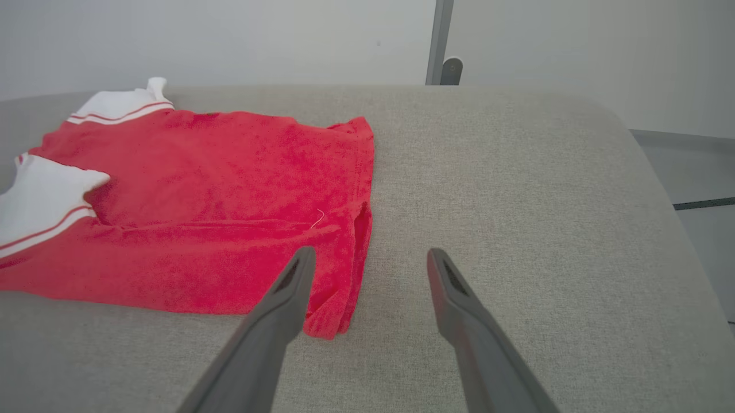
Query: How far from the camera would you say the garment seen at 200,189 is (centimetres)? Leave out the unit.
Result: 27.8
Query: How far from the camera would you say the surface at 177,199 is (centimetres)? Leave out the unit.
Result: 27.4
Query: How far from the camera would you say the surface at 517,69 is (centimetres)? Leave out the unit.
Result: 64.4
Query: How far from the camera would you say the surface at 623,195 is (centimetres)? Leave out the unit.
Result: 28.6
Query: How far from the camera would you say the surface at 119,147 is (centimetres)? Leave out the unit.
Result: 32.3
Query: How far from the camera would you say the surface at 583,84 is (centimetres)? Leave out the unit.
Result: 64.9
